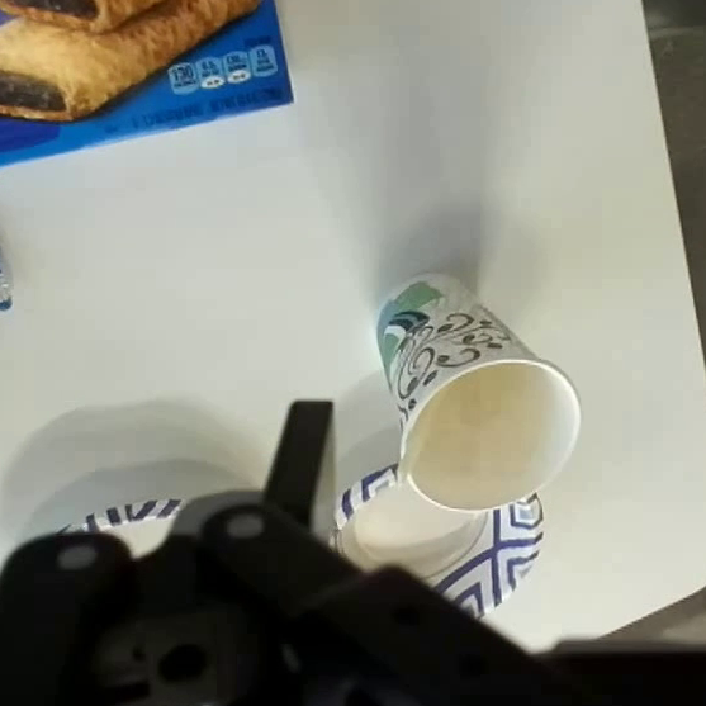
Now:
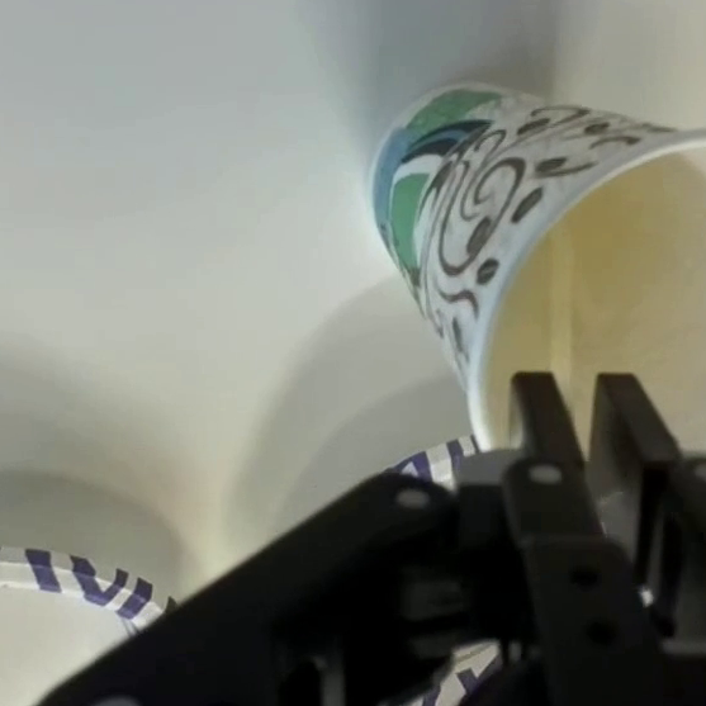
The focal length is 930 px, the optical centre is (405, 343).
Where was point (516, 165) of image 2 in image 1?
[431, 352]
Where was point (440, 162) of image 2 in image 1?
[404, 334]
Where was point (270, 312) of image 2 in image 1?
[320, 384]
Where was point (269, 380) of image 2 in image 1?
hidden
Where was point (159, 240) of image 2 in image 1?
[266, 349]
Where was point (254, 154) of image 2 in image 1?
[316, 309]
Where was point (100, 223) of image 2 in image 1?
[238, 342]
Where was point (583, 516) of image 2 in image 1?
on the gripper
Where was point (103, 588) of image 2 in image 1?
hidden
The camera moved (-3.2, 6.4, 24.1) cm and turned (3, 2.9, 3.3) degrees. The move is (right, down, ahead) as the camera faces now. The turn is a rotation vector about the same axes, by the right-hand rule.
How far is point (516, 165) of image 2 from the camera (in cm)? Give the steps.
In image 1: (431, 352)
Lens distortion: small
Corrected for the turn = (431, 352) rotated by (-3, -2.9, -3.3) degrees = (386, 401)
Disparity in y = 401 − 165 = 236 px
Pixels from centre = 401 − 343 = 58 px
Depth = (focal length × move down − pixels from centre × move ahead) ÷ disparity = (930 × 6.4 − 58 × 24.1) ÷ 236 = (5952 − 1397.8) ÷ 236 = 4554.2 ÷ 236 = 19.3 cm
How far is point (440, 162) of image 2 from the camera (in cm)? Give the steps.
In image 1: (404, 334)
Lens distortion: small
Corrected for the turn = (404, 334) rotated by (-3, -2.9, -3.3) degrees = (358, 384)
Disparity in y = 384 − 162 = 222 px
Pixels from centre = 384 − 343 = 41 px
Depth = (focal length × move down − pixels from centre × move ahead) ÷ disparity = (930 × 6.4 − 41 × 24.1) ÷ 222 = (5952 − 988.1) ÷ 222 = 4963.9 ÷ 222 = 22.4 cm
